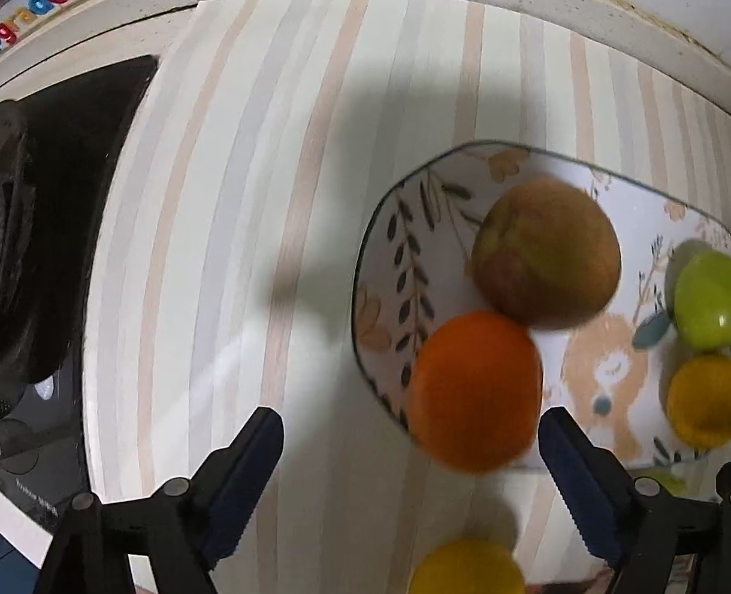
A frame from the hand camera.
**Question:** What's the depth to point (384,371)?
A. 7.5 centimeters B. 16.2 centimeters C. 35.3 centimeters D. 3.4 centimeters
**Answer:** B.

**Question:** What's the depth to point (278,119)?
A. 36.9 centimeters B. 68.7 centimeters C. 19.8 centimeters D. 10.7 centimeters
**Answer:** C.

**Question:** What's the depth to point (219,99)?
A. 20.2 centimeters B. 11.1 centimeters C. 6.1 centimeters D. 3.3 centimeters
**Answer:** A.

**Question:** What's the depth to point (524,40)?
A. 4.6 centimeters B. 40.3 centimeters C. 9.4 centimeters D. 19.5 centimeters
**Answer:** D.

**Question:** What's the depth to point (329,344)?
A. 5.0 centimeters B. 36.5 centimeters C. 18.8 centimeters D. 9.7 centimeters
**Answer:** C.

